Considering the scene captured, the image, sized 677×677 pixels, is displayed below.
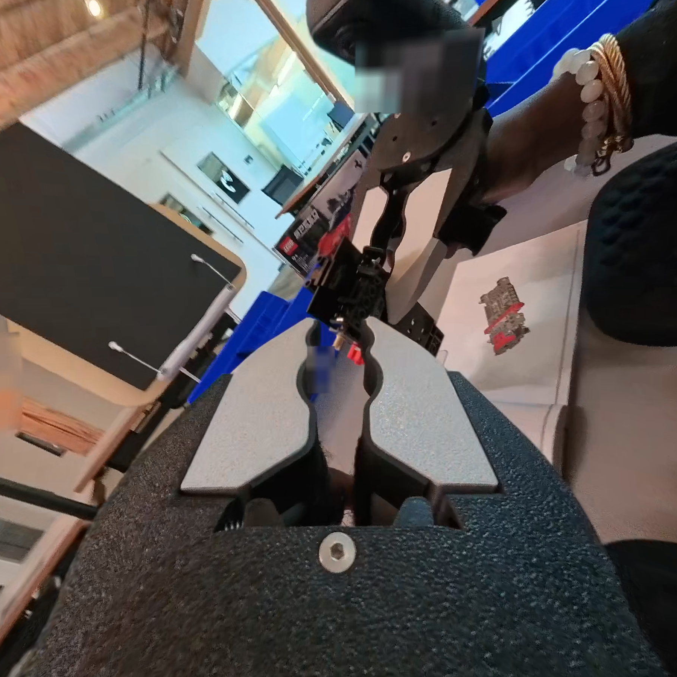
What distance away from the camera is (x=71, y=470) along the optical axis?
3714 millimetres

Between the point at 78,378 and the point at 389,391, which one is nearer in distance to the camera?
the point at 389,391

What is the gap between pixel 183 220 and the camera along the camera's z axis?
1.952 feet

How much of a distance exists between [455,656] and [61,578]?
1.920 metres

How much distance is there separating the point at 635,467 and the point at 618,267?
12.9cm

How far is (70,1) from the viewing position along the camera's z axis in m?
3.149

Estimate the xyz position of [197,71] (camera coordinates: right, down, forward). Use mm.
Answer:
(-2127, -4012, 4608)

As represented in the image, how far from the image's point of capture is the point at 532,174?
0.699ft

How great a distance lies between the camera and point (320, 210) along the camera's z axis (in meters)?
0.645

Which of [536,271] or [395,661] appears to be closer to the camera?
[395,661]

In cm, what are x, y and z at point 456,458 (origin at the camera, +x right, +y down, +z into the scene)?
(2.7, 2.7, 6.8)

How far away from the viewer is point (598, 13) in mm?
278

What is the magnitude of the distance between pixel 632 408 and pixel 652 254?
101mm

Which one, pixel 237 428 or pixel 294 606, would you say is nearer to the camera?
pixel 294 606

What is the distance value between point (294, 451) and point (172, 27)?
629.7 centimetres

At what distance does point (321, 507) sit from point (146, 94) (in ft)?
19.446

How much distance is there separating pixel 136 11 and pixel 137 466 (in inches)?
243.06

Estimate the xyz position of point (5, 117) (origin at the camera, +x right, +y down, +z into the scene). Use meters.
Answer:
(-3.363, -2.228, 3.088)

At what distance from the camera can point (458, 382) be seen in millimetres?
90

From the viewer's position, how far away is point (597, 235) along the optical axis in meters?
0.231

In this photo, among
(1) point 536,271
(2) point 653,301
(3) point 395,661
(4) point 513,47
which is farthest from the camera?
(4) point 513,47

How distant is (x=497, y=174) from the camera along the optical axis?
0.200 meters

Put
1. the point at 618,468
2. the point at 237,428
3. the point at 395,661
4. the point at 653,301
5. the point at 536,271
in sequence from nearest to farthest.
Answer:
the point at 395,661
the point at 237,428
the point at 618,468
the point at 653,301
the point at 536,271
